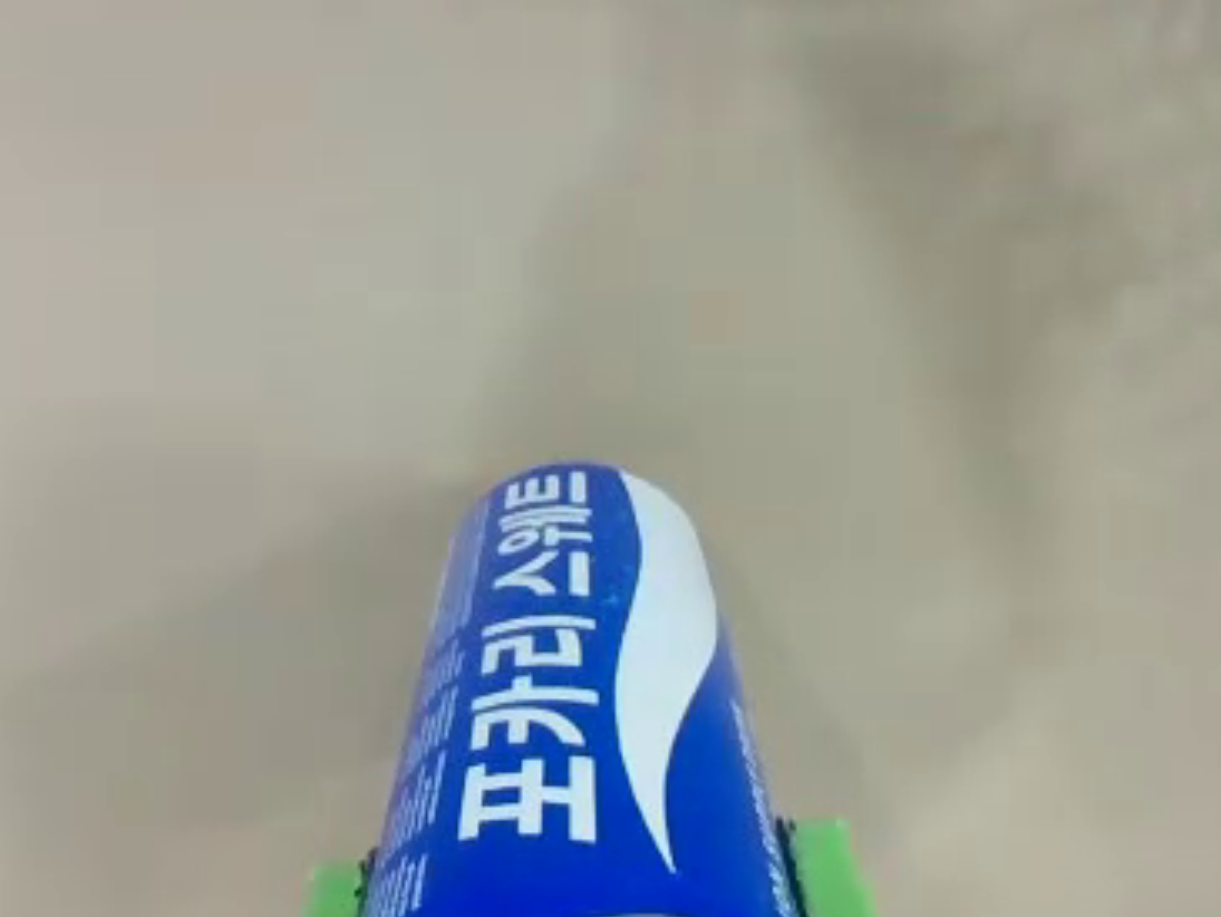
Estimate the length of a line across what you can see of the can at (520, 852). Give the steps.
Actual span: about 4.4 cm
Opposite edges: (368, 874), (772, 816)
Span in the image = sqrt((772 - 368)^2 + (874 - 816)^2) = 408 px
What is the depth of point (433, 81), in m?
0.226
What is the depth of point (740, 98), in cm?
22.5
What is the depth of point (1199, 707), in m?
0.264
